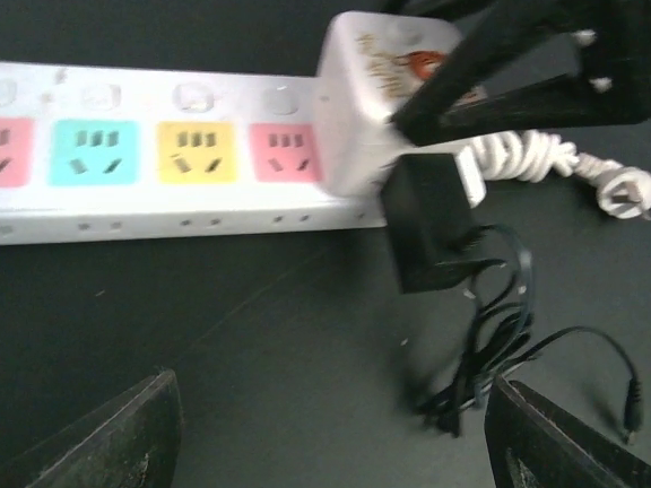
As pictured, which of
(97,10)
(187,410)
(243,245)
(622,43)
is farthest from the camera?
(97,10)

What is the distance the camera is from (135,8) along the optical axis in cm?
26.7

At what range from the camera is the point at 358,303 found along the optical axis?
0.723ft

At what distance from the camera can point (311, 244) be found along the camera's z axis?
22.8 cm

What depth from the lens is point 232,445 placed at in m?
0.182

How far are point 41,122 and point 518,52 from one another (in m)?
0.186

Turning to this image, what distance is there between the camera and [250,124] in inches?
8.33

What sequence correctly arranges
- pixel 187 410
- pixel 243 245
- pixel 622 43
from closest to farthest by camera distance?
pixel 622 43
pixel 187 410
pixel 243 245

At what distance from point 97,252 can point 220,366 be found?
3.04 inches

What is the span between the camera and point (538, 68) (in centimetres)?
32.7

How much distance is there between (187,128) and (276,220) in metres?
0.058

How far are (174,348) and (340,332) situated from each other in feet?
0.248

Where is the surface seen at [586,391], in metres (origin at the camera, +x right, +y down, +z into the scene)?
(0.137, 0.077, 0.227)

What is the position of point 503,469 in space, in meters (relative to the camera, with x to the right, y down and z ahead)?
(0.037, 0.047, 0.091)

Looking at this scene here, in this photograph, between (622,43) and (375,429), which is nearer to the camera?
(622,43)

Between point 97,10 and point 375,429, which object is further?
point 97,10

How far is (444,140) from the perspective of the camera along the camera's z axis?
0.161 m

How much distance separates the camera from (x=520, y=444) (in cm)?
8.4

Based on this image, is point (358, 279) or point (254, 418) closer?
point (254, 418)

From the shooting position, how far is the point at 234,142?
20.5cm

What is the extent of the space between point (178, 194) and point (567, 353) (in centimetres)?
21.4

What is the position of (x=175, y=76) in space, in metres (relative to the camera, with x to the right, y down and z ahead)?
(-0.072, -0.081, 0.214)

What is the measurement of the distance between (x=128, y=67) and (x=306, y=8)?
12.5 centimetres
